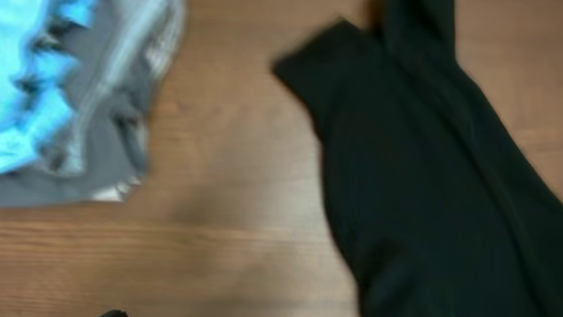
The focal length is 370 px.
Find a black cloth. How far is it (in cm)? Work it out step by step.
Position in the image: (464, 244)
Edges: (360, 311), (539, 177)
Size in the image = √((539 - 360)² + (311 - 177)²) = 224 px
Actual size ≈ 23.5 cm
Distance from the camera = focal length · actual size / size in the image = 370 · 23.5 / 224 = 38.8 cm
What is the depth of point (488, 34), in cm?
39.7
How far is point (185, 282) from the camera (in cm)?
36.3
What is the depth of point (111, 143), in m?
0.288
